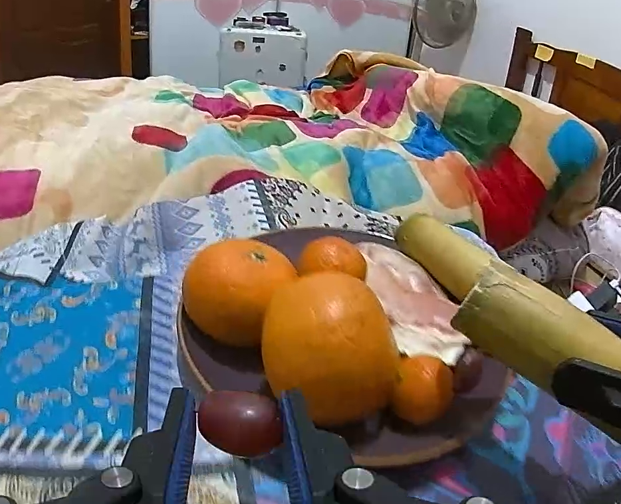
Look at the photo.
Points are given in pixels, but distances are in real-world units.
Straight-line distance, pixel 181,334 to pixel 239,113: seven hundred forty millimetres.
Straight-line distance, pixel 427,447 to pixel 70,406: one hundred seventy-four millimetres.
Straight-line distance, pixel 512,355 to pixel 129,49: one thousand nine hundred ninety-two millimetres.
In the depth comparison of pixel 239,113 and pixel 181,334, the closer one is pixel 181,334.
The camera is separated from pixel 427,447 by one hundred sixty-two millimetres.
